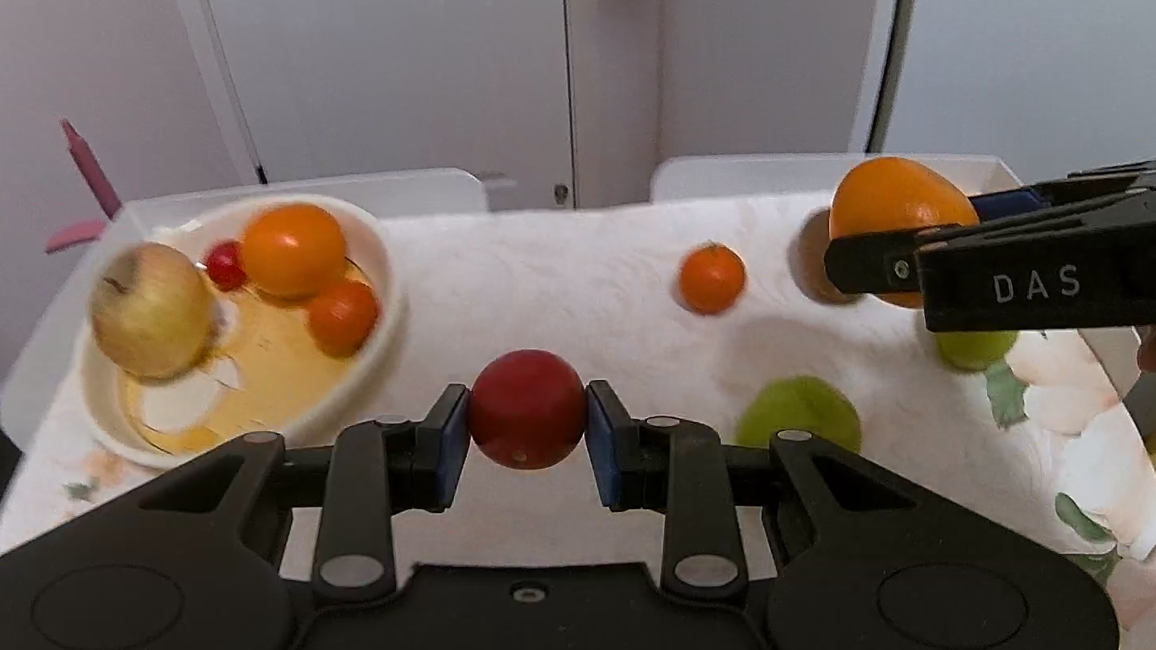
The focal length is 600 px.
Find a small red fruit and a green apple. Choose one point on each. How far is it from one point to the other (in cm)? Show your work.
Small red fruit: at (526, 414), depth ≈ 13.6 cm
Green apple: at (799, 403), depth ≈ 20.5 cm
Gap in the image plane ≈ 10.3 cm
Depth gap = 20.5 - 13.6 = 6.9 cm
Straight-line distance = √(gap in the image plane² + depth gap²) = √(10.3² + 6.9²) = 12.4 cm
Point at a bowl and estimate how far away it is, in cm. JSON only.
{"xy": [369, 254], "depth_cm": 33.3}
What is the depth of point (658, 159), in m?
1.33
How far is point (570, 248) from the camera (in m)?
0.35
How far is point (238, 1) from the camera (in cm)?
107.0
